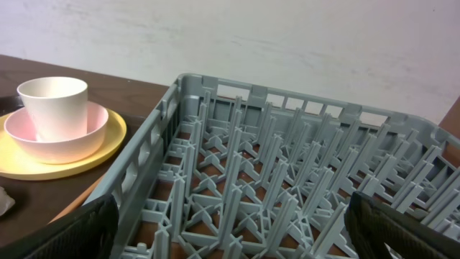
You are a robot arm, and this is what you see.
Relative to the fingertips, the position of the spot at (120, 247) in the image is lower.
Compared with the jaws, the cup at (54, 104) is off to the left.
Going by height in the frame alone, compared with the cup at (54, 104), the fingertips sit lower.
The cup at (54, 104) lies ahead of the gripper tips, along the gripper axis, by 0.201 m.
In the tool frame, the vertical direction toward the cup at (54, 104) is down.
